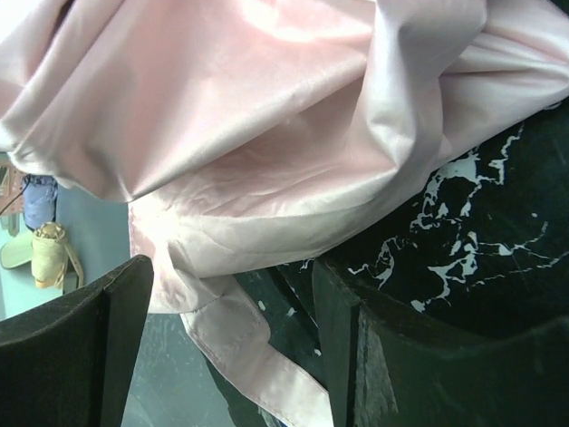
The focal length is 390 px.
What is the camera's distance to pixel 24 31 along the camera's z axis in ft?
0.278

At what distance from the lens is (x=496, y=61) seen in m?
0.114

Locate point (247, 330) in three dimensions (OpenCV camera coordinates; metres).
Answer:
(-0.016, 0.052, 0.172)

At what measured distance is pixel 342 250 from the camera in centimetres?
19.0

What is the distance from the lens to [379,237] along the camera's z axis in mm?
173

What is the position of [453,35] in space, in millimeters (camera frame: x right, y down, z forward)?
(34, -36, 83)

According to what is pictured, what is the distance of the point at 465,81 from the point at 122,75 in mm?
97

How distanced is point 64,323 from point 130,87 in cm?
5.8

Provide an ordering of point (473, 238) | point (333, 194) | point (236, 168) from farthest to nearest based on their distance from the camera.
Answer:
point (473, 238)
point (236, 168)
point (333, 194)

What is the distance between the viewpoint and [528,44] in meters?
0.115

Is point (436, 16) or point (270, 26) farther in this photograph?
point (270, 26)

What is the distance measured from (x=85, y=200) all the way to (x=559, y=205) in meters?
0.620

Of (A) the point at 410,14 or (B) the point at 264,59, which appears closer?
(A) the point at 410,14

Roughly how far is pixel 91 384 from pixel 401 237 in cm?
12.4

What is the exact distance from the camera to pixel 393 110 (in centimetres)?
7.9

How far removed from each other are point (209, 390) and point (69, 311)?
253mm

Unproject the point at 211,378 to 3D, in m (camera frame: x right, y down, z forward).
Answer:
(-0.058, 0.130, 0.303)

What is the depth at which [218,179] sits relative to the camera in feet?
0.399

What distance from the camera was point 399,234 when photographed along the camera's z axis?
166 millimetres

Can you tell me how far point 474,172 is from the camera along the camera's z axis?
141mm

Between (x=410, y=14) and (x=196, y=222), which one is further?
(x=196, y=222)

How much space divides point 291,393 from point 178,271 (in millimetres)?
116

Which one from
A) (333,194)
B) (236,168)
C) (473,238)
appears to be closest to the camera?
(333,194)
